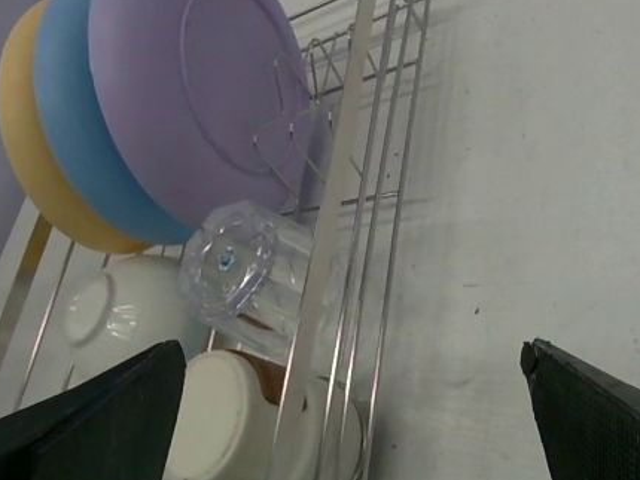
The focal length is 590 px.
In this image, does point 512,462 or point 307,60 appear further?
point 307,60

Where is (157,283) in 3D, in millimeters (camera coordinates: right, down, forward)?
(-114, 30, 417)

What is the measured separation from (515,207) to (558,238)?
3.6 cm

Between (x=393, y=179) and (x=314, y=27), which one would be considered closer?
(x=393, y=179)

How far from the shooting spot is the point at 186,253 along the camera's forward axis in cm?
32.4

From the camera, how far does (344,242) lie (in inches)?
16.49

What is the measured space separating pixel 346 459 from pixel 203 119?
0.205m

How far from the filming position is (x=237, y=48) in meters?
0.372

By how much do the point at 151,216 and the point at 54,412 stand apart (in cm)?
29.7

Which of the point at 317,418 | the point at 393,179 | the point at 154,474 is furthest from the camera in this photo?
the point at 393,179

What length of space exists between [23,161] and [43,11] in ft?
0.306

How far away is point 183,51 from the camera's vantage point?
0.334m

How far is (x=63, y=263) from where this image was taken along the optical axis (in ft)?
2.090

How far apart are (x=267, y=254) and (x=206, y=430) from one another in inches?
3.41

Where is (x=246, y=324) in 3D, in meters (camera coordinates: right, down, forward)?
(-0.037, 0.043, 0.296)

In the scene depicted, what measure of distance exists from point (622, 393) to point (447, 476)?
0.737 ft

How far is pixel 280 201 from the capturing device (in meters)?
0.406

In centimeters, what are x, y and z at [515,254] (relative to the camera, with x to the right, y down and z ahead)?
(11.3, 0.9, 33.1)

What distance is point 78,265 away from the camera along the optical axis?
2.161 ft

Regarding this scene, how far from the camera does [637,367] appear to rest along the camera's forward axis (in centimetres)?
26.5

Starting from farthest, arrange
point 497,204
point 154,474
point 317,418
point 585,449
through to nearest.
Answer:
point 497,204 → point 317,418 → point 154,474 → point 585,449

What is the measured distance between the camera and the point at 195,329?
41.8cm

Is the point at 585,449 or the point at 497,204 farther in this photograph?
the point at 497,204
